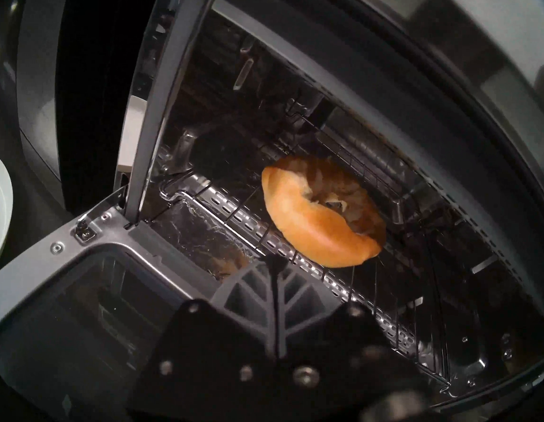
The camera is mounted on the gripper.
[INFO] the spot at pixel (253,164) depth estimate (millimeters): 315
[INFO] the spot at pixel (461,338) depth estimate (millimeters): 198
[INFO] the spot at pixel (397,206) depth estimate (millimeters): 400
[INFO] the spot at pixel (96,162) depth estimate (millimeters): 168
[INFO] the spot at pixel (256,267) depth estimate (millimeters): 104
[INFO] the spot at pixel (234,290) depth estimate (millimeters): 89
